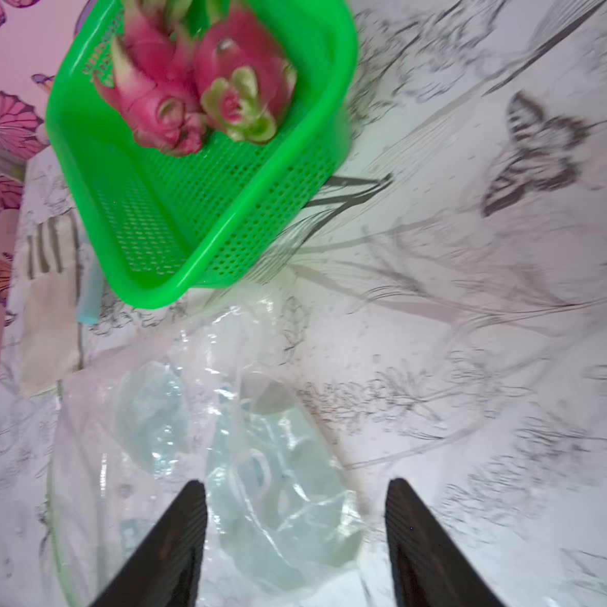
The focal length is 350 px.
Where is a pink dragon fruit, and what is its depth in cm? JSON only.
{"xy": [242, 69], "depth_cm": 27.7}
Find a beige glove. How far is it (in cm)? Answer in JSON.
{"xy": [50, 335], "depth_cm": 48.8}
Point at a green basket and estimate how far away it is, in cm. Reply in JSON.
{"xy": [184, 220], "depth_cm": 40.7}
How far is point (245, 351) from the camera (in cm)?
33.4
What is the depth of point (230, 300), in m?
0.36
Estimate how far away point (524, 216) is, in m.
0.24
